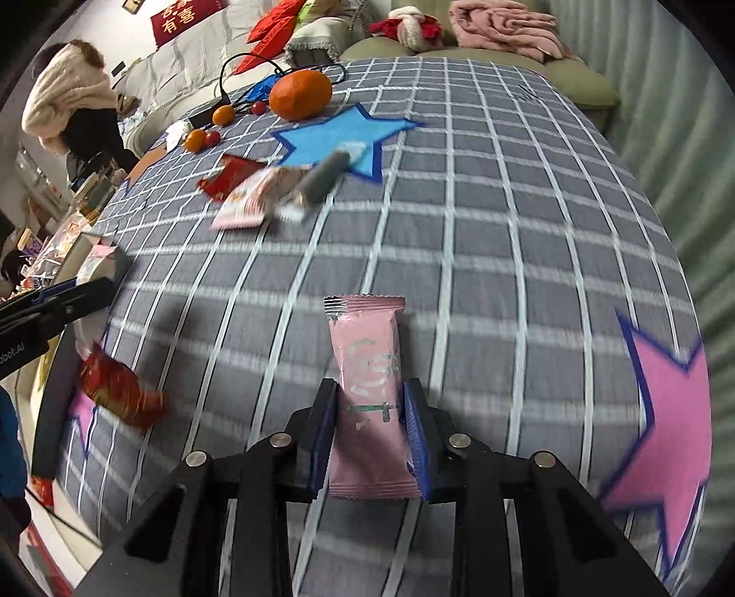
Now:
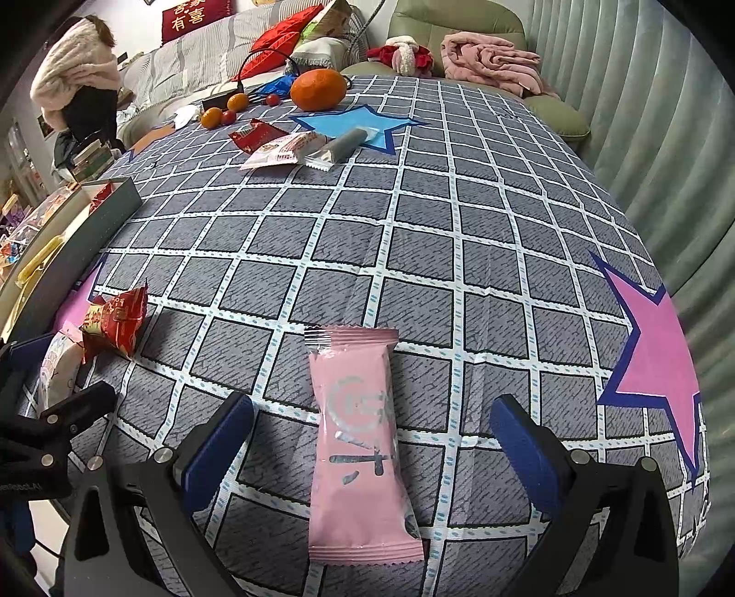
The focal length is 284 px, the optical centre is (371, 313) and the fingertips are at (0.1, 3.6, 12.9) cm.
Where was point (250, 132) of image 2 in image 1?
[217, 176]
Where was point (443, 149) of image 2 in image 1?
[443, 165]
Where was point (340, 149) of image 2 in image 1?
[313, 189]
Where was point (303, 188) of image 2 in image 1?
[272, 255]
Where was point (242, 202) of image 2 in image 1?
[215, 273]
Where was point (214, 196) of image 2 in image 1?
[191, 262]
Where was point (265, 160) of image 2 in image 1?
[232, 215]
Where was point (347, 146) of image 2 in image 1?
[322, 182]
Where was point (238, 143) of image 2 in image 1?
[207, 190]
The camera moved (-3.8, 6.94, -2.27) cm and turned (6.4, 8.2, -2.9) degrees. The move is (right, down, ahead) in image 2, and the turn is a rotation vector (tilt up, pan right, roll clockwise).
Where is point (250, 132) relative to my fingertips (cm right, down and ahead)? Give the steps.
Match in image 1: (217, 176)
Lens distortion: large, but it has little effect on this depth
Without the rotation = (217, 176) rotated by (-6.4, -8.2, 2.9) degrees = (176, 194)
Shift in x = 176 - 250 = -74 px
Pixels from centre = 176 - 371 = -195 px
Depth = (focal length × move right - pixels from centre × move ahead) / shift = (284 × (-3.8) - (-195) × (-2.27)) / (-74) = (-1079.2 - 442.65) / (-74) = -1521.85 / (-74) = 20.6 cm
Right of the camera ≈ -11.3 cm
Down from the camera ≈ -16.8 cm
Offset = (right, down, depth) - fingertips = (-11.3, -16.8, 20.6) - (0.1, 3.6, 12.9) = (-11.4, -20.4, 7.7) cm
Between the fingers? no
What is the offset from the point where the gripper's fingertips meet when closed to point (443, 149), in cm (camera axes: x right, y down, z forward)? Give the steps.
Match in image 1: (443, 165)
Lens distortion: too large to triangulate
Depth by eye ≈ 23.5 cm
Right of the camera ≈ 7.0 cm
Down from the camera ≈ -15.9 cm
Offset = (right, down, depth) - fingertips = (7.0, -15.9, 23.5) - (0.1, 3.6, 12.9) = (6.9, -19.5, 10.6) cm
Between the fingers? no
